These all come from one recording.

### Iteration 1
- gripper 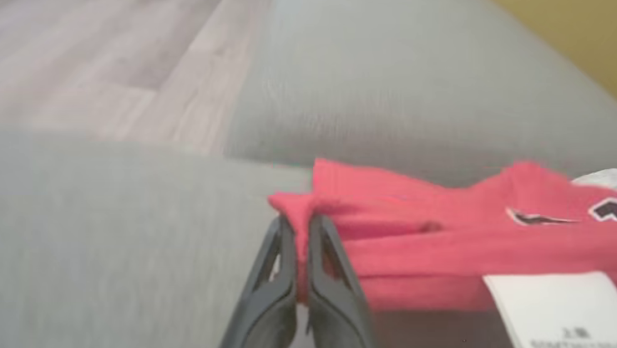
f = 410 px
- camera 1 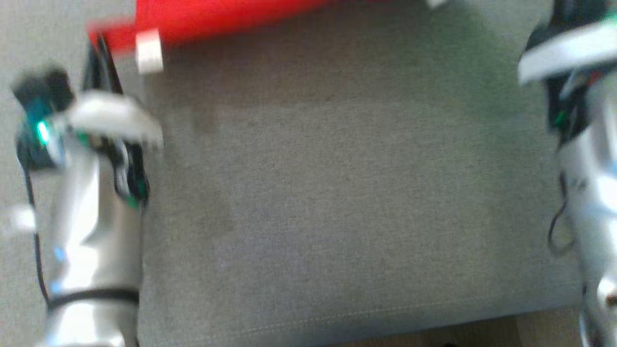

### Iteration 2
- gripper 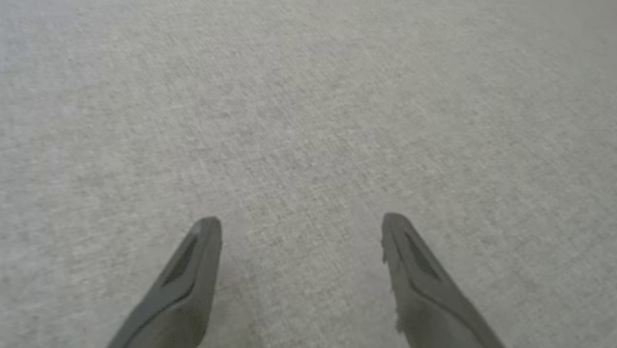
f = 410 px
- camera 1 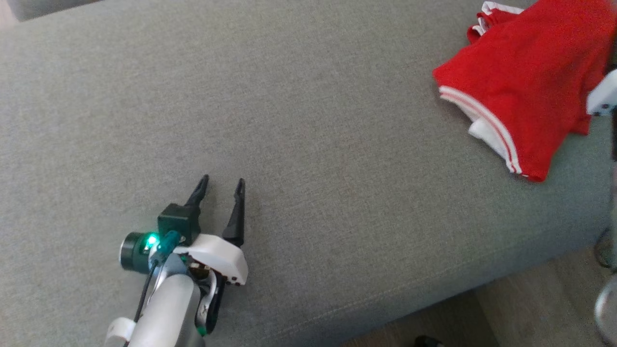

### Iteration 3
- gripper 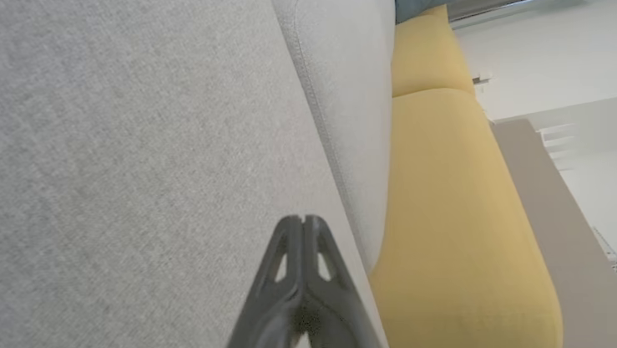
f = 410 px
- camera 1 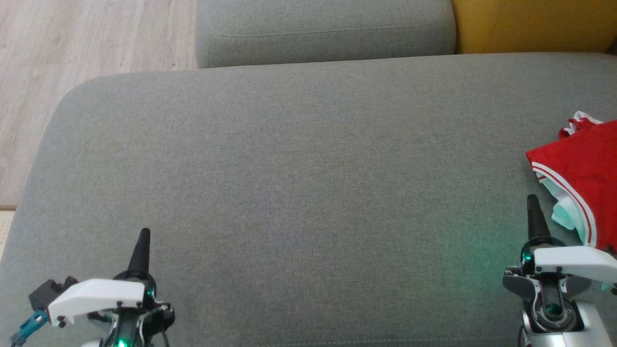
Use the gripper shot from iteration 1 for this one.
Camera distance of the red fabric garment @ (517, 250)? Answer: 4.1 inches
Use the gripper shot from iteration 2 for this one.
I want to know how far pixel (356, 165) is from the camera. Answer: 6.0 inches
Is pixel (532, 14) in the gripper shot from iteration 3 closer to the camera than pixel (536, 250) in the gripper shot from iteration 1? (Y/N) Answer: N
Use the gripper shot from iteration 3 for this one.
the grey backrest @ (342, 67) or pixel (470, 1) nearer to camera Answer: the grey backrest @ (342, 67)
